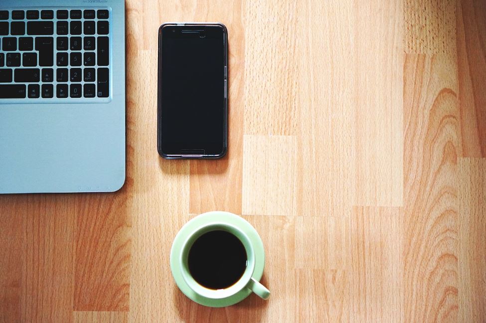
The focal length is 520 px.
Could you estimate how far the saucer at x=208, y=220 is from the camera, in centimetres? ~58.9 cm
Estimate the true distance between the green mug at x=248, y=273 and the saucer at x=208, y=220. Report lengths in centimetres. ~7.8 cm
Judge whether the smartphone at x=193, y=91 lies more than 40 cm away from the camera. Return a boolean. true
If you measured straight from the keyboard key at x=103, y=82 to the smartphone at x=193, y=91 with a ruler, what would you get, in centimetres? ~10.1 cm
